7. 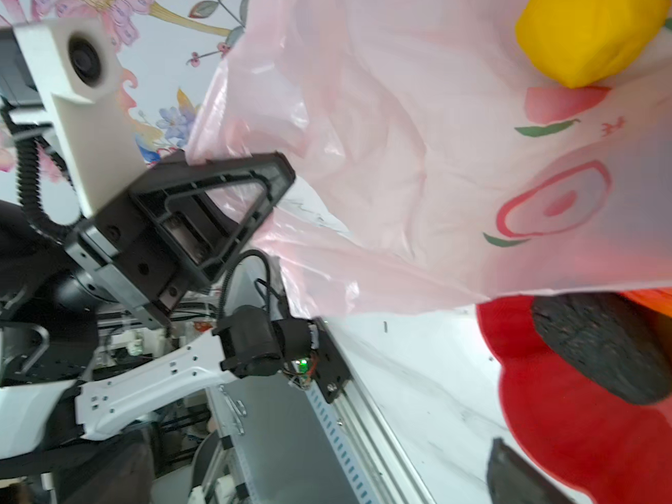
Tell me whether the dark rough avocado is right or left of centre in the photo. right
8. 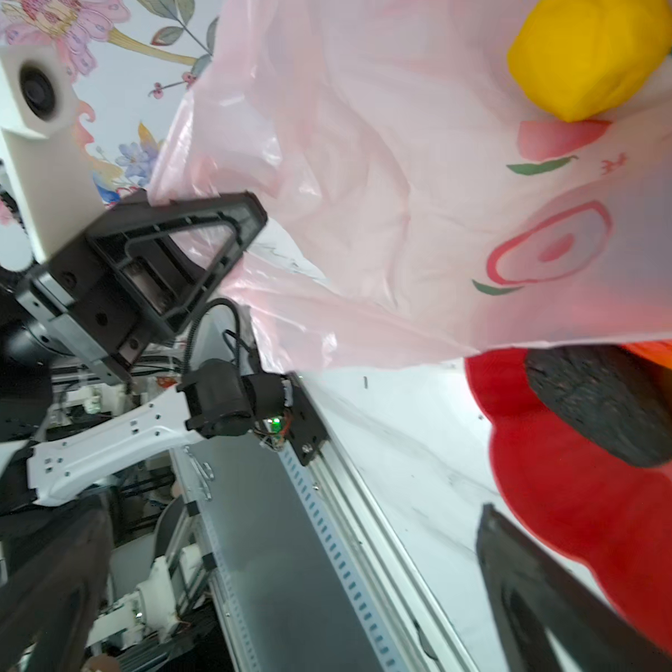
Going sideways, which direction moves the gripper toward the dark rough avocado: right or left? right
